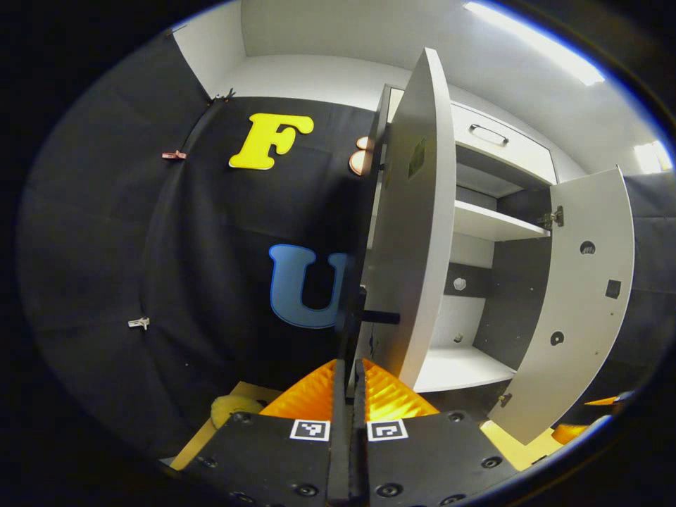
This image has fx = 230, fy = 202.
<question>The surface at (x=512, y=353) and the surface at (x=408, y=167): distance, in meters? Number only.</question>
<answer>0.661</answer>
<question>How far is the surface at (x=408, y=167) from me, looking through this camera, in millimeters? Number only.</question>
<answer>201</answer>
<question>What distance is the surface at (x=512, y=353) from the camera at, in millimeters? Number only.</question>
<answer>448</answer>
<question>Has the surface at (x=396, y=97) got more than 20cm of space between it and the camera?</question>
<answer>Yes</answer>
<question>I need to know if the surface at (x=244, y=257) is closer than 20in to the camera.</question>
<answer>No</answer>
